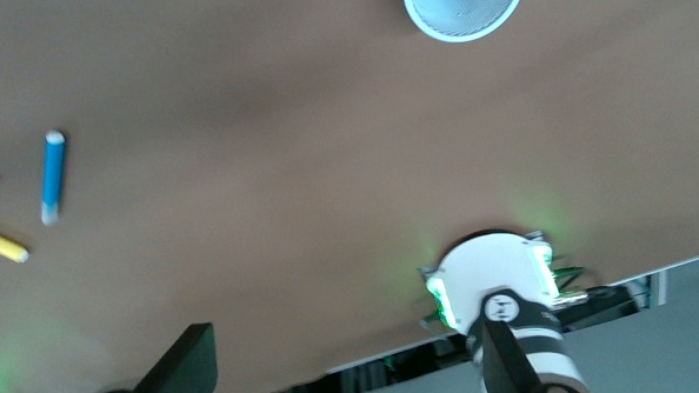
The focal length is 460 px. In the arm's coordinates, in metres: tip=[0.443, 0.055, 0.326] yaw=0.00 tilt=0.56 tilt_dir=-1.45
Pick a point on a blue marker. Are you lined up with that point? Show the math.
Blue marker: pixel (55, 140)
Going straight down, the gripper lands at: (334, 6)
Gap right in the image ≈ -0.294 m
Gap up in the image ≈ -0.119 m
Image right, in the arm's axes = (cos(yaw), sin(yaw)) = (cos(0.00), sin(0.00)) = (1.000, 0.000)
Image up, in the arm's axes = (-sin(yaw), cos(yaw)) = (0.000, 1.000)
Move = gap right · image right + gap up · image up = -0.294 · (1.000, 0.000) + (-0.119) · (0.000, 1.000) = (-0.294, -0.119) m
Goal = tip + move = (0.443, 0.055) + (-0.294, -0.119) = (0.149, -0.064) m
Distance to move = √((-0.294)² + (-0.119)²) = 0.317 m
Lined up (within 0.02 m)? 0.317 ≥ 0.02, so no
